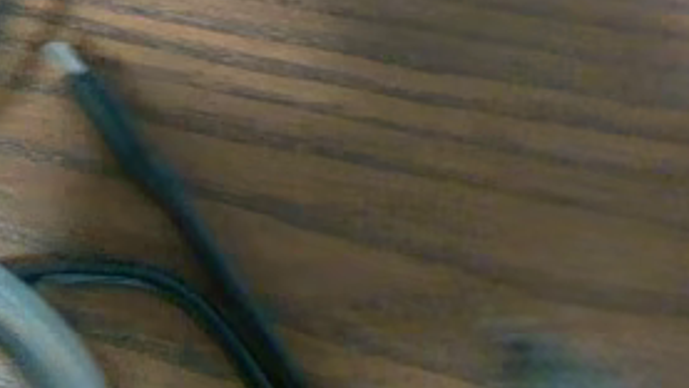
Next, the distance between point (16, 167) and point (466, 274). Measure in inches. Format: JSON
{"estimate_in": 3.4}

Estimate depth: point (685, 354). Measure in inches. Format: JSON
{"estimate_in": 6.3}

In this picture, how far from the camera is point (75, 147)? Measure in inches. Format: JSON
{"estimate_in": 5.8}

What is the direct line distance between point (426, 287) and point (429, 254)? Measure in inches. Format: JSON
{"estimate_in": 0.2}

